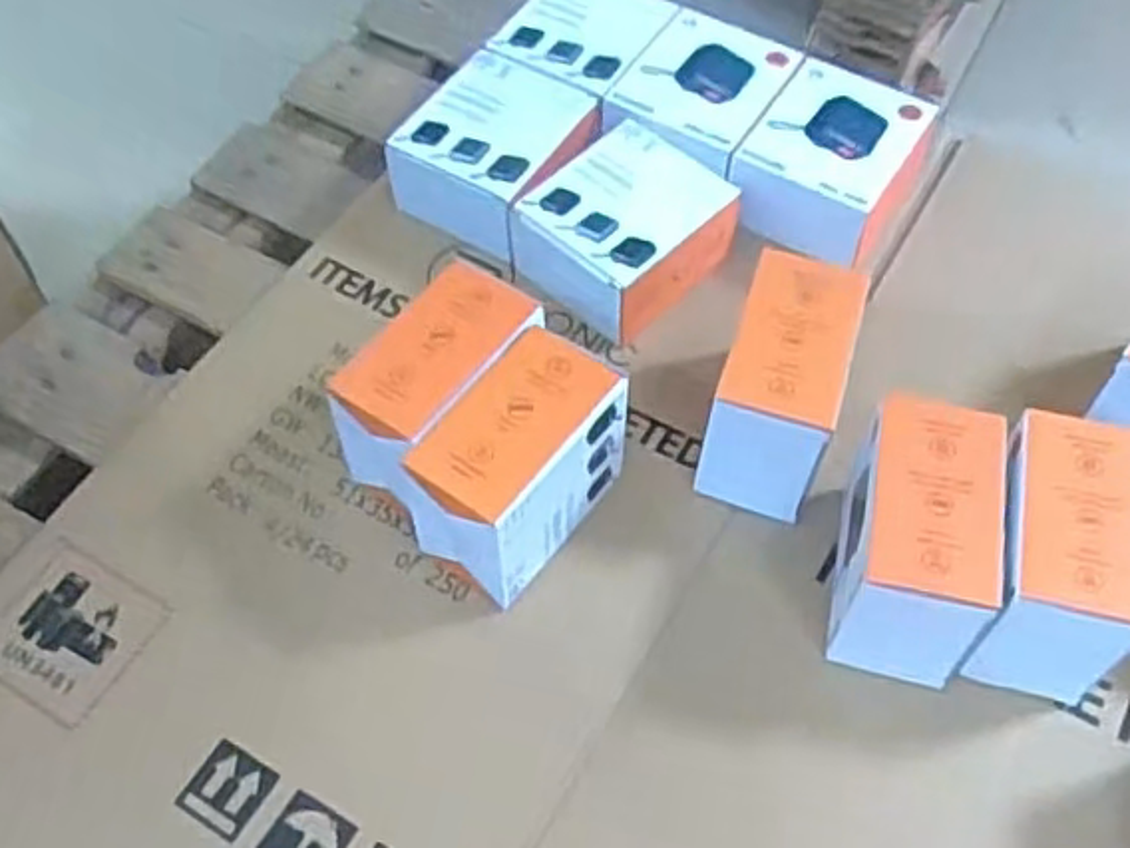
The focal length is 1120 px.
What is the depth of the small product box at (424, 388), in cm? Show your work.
Edges: (517, 288), (352, 477)
Real size ~ 14.1 cm
Size in pixels = sqrt((517 - 352)**2 + (477 - 288)**2) = 251 px
Distance = focal length * real size / size in pixels = 1120 * 14.1 / 251 = 62.9 cm
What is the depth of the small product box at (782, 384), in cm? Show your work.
Edges: (820, 260), (745, 509)
Real size ~ 14.7 cm
Size in pixels = sqrt((820 - 745)**2 + (509 - 260)**2) = 260 px
Distance = focal length * real size / size in pixels = 1120 * 14.7 / 260 = 63.3 cm
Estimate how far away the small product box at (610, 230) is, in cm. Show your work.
Edges: (544, 179), (696, 284)
Real size ~ 11.9 cm
Size in pixels = sqrt((696 - 544)**2 + (284 - 179)**2) = 185 px
Distance = focal length * real size / size in pixels = 1120 * 11.9 / 185 = 72.0 cm
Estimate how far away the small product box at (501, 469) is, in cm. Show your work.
Edges: (597, 359), (434, 557)
Real size ~ 13.9 cm
Size in pixels = sqrt((597 - 434)**2 + (557 - 359)**2) = 256 px
Distance = focal length * real size / size in pixels = 1120 * 13.9 / 256 = 60.8 cm
